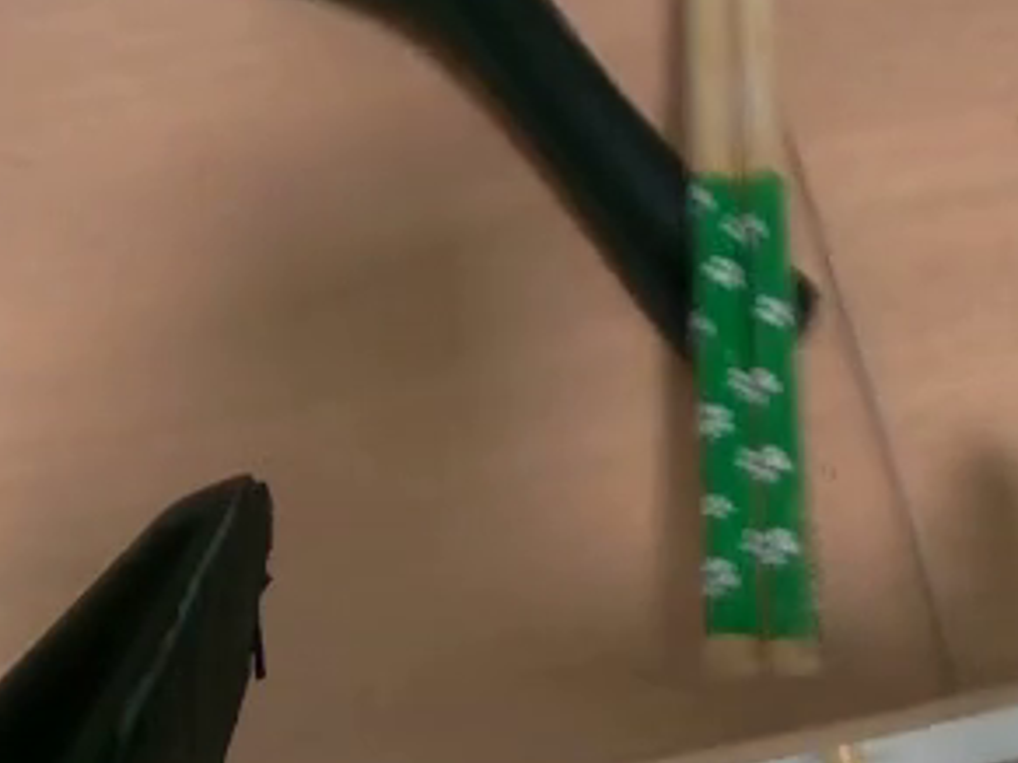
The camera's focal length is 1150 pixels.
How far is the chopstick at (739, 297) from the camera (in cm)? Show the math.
True size ≈ 1.4 cm
Edge pixels: (698, 299), (792, 295)
Size in the image = √((792 − 698)² + (299 − 295)²) = 94 px
Distance from the camera = focal length × true size / size in the image = 1150 × 1.4 / 94 = 17.1 cm
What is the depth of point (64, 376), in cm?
19.2
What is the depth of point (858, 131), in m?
0.19
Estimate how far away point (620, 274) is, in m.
0.18
